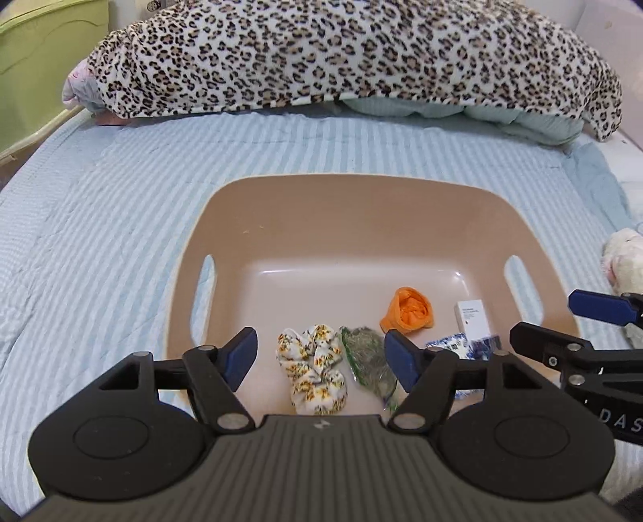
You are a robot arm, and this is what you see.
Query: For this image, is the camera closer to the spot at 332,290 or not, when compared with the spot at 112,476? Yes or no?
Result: No
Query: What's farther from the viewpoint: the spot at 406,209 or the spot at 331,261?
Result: The spot at 331,261, it's more distant.
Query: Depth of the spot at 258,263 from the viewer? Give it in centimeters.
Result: Close to 31.5 cm.
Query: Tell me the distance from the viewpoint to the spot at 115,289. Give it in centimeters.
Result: Close to 29.2 cm.
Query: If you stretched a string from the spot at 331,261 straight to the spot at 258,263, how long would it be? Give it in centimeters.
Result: About 7.9 cm, straight-line.
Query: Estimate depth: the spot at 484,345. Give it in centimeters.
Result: That's 25.3 cm.
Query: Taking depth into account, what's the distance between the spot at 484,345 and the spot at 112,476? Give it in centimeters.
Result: Approximately 29.6 cm.
